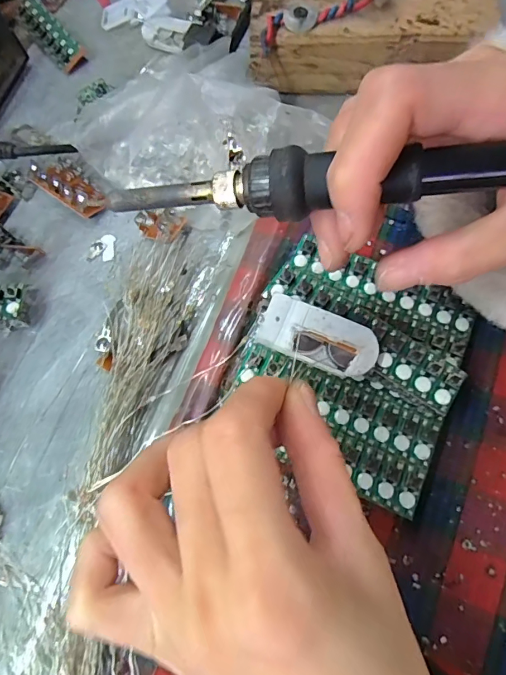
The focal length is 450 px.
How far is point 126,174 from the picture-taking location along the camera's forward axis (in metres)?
0.268

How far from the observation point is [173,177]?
0.268 meters

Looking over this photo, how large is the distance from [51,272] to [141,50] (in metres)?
0.173

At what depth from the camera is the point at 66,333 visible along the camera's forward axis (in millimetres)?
244

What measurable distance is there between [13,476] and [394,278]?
20.0cm

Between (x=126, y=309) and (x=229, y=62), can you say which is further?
(x=229, y=62)

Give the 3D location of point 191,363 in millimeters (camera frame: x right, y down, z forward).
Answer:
(-32, 14, 232)

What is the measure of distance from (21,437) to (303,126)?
21.4cm

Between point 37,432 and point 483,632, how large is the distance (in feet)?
0.729

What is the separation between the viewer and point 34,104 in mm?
296

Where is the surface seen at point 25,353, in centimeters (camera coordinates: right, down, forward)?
(-12.2, 0.8, 24.1)

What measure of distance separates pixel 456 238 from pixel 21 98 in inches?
11.73

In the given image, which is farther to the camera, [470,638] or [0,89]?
[0,89]

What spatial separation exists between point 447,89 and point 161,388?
17.2 cm

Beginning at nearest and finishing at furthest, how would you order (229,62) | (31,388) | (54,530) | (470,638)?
1. (470,638)
2. (54,530)
3. (31,388)
4. (229,62)

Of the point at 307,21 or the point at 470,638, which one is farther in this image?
the point at 307,21

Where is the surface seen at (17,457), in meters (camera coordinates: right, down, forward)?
(-0.117, 0.060, 0.224)

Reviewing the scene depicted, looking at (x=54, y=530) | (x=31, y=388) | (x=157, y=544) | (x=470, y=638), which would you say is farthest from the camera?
(x=31, y=388)

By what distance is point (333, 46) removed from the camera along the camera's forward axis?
25.5 centimetres

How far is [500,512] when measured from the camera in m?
0.203

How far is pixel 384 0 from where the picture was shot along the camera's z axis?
248 millimetres

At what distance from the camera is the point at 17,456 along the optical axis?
224mm

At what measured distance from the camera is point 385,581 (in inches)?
4.90
